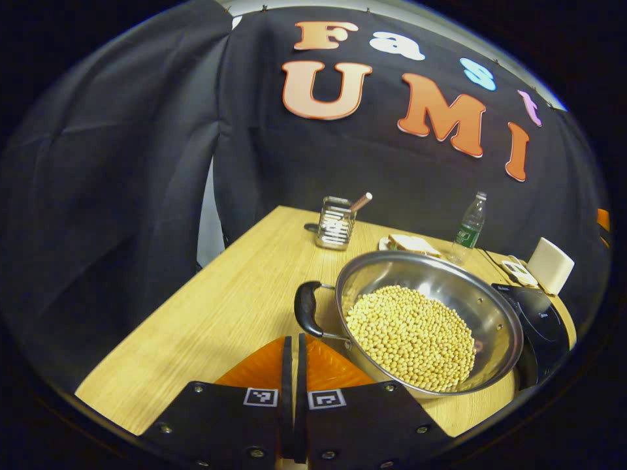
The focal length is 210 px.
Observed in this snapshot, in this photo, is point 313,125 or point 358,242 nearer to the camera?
point 358,242

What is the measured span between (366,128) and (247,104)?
458mm

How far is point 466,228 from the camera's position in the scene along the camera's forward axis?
1.464 feet

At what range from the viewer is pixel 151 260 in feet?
1.646

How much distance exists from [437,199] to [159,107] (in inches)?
38.77

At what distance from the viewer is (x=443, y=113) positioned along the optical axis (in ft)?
1.681

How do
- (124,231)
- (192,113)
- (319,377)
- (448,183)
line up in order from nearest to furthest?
(319,377)
(124,231)
(192,113)
(448,183)

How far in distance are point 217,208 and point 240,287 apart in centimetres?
60.9

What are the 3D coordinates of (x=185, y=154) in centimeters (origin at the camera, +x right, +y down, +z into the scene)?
(-40.4, -29.8, 53.0)

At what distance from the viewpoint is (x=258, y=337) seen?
0.627 feet

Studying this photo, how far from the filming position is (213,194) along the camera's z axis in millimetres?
739

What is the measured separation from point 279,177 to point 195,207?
13.45 inches

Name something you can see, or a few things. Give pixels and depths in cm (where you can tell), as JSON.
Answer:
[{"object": "steel pot", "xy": [429, 320]}, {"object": "wire utensil holder", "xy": [335, 223]}, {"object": "bench", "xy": [216, 313], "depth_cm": 20.6}]

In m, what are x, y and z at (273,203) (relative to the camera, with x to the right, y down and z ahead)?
(-0.161, -0.146, 0.839)

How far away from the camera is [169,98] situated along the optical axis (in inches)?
14.79

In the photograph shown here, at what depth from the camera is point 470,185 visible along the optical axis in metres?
0.601

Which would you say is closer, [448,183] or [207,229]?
[448,183]

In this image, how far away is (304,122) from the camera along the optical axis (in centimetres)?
65.0
